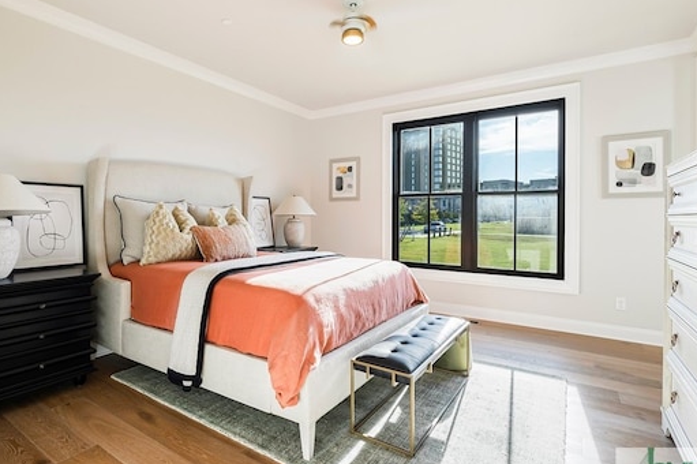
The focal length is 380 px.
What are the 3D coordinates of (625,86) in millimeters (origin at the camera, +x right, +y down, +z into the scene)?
(2515, -1337, 3609)

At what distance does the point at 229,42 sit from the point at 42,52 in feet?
4.53

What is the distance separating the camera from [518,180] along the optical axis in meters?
4.23

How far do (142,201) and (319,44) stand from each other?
6.69ft

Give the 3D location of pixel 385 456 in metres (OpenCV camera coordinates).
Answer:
(0.17, 1.08, 1.90)

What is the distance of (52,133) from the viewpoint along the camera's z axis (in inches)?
103

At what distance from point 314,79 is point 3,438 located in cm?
379

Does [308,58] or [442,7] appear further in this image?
[308,58]

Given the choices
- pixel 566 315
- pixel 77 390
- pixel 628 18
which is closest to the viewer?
pixel 77 390

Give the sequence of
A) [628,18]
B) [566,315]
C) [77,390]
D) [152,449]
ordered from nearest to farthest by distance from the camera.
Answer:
1. [152,449]
2. [77,390]
3. [628,18]
4. [566,315]

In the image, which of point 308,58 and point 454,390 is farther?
point 308,58

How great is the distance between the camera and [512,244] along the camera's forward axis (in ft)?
14.0

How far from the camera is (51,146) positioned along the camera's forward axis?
2.61 meters

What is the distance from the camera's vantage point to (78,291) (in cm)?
238

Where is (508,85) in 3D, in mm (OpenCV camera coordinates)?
(1684, -1570, 4104)

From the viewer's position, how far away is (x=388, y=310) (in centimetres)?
268

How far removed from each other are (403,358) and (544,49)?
123 inches

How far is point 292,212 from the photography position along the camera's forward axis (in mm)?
4527

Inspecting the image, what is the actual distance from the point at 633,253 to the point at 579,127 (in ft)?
4.14

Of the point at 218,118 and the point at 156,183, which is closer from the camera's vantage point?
the point at 156,183

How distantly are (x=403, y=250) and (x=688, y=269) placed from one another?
318 cm

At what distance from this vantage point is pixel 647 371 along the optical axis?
2.99 metres

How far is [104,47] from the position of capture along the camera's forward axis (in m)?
2.88
